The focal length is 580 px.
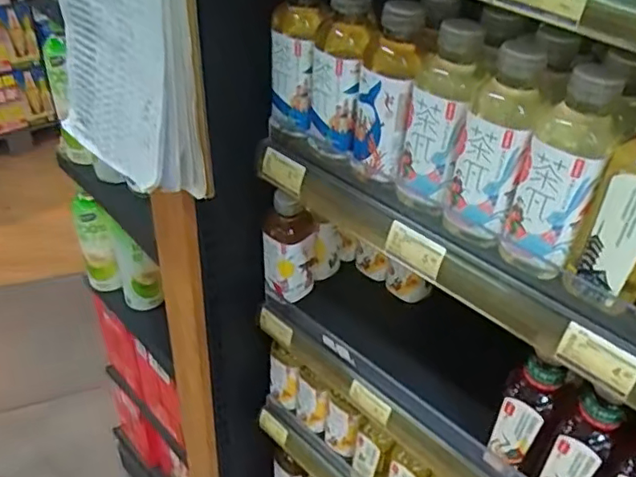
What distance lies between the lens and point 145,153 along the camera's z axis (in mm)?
681

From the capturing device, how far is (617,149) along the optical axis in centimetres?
45.1

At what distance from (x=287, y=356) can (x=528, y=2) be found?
0.692 m

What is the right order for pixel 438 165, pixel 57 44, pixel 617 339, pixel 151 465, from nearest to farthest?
pixel 617 339 < pixel 438 165 < pixel 57 44 < pixel 151 465

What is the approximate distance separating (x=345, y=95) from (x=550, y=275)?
0.901ft

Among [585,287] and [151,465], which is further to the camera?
[151,465]

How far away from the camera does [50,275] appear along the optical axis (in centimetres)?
272.4

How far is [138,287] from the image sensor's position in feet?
4.182

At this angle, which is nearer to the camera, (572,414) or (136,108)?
(572,414)

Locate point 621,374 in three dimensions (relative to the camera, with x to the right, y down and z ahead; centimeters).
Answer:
(25.2, 11.3, 46.8)

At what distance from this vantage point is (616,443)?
55.9cm

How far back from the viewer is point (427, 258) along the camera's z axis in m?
0.580

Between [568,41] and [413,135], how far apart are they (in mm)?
160

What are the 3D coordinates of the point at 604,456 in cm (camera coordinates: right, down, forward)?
(28.5, 21.7, 56.3)

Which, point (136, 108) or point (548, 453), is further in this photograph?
point (136, 108)

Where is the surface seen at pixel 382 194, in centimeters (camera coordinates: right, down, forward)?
(7.3, -4.9, 65.4)

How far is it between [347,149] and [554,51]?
9.39 inches

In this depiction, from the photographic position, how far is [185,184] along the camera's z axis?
0.679 meters

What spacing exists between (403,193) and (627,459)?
0.343m

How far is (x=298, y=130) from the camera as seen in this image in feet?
2.324

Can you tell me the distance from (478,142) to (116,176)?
0.823 m

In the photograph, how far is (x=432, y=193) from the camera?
58.1cm

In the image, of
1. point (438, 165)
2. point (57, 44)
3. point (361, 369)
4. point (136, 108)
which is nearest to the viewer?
point (438, 165)
